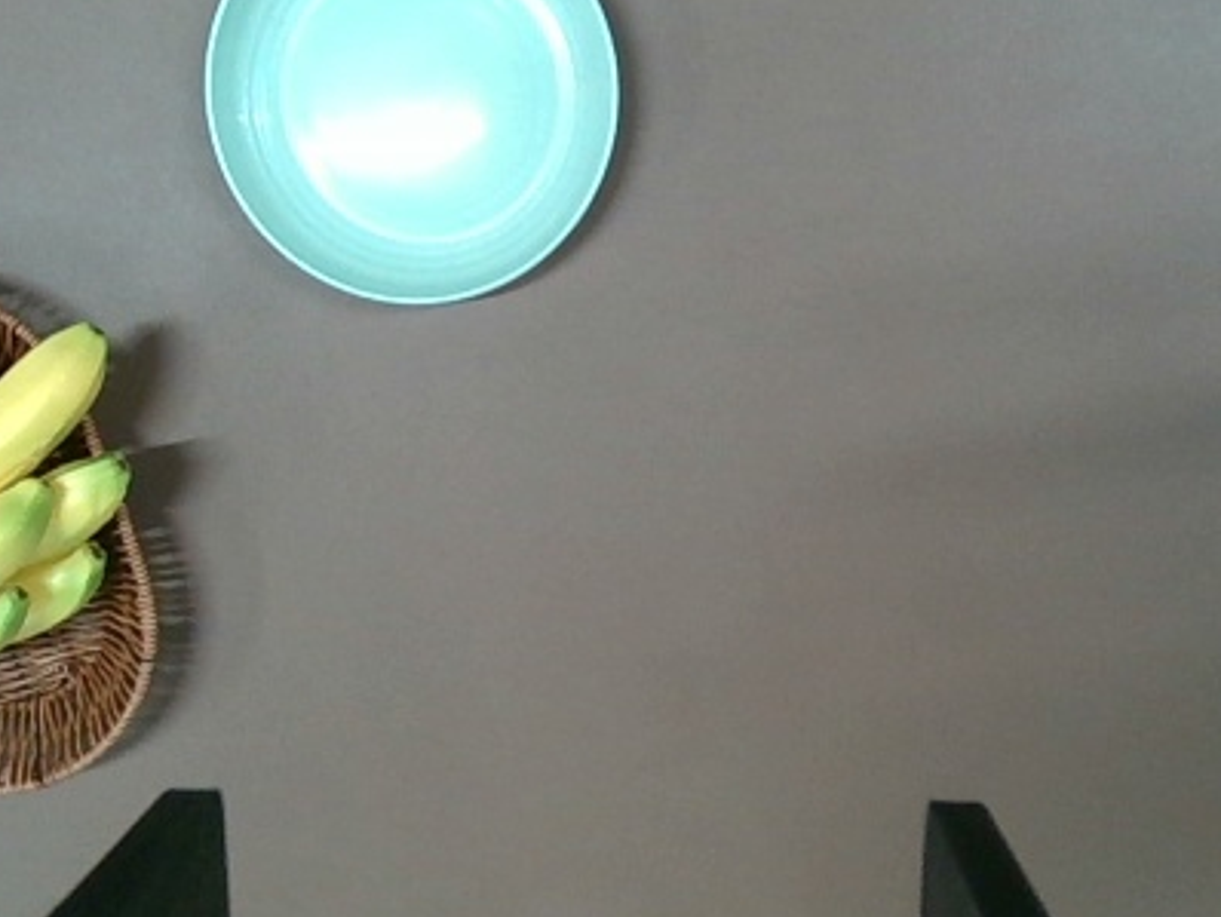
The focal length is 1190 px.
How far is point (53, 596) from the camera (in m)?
0.580
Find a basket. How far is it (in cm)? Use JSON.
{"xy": [38, 713], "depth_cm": 63.4}
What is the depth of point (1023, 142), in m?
0.580
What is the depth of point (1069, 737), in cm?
63.3
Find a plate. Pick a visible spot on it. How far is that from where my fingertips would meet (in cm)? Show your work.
Where the fingertips would meet: pixel (576, 870), depth ~ 16.4 cm
Plate: pixel (412, 78), depth ~ 57.8 cm
Forward = object depth - fingertip depth = 57.8 - 16.4 = 41.4 cm
Right of the fingertips ~ -10.6 cm
Down from the fingertips ~ -22.9 cm
Total distance = sqrt(forward**2 + right**2 + down**2) = sqrt(41.4**2 + (-10.6)**2 + (-22.9)**2) = 48.5 cm
